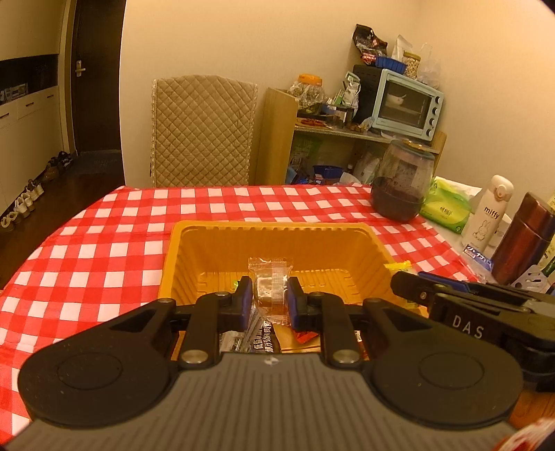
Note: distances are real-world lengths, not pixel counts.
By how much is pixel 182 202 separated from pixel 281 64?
1.002 m

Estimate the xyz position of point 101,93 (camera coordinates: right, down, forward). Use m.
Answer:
(-1.822, -1.359, 2.107)

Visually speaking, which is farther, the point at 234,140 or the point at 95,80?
the point at 95,80

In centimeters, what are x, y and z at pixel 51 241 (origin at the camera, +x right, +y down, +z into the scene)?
(-36.2, 3.8, 31.1)

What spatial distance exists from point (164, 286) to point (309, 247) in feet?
0.659

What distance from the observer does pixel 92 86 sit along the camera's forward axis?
6.685ft

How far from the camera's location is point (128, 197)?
45.5 cm

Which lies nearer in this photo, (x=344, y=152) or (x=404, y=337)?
(x=404, y=337)

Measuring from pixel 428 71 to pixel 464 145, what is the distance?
0.435 meters

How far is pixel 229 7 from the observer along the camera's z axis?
89.9 cm

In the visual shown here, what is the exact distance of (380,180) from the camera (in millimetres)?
516

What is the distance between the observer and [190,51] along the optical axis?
978 millimetres

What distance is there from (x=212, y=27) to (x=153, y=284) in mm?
1171

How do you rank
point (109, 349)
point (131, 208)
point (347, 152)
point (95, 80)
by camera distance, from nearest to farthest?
1. point (109, 349)
2. point (131, 208)
3. point (347, 152)
4. point (95, 80)

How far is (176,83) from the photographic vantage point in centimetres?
86.4

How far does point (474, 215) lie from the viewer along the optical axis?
0.455 metres

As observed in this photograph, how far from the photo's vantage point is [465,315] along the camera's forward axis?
0.307ft

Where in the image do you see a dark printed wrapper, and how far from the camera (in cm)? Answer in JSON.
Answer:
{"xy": [265, 338], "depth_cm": 24.3}
